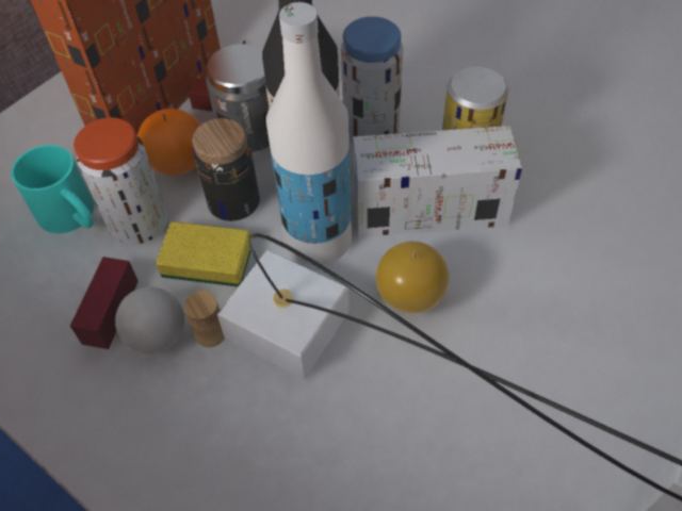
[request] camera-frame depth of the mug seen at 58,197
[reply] 819 mm.
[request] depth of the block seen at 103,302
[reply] 762 mm.
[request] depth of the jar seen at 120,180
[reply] 760 mm.
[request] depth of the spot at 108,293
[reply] 769 mm.
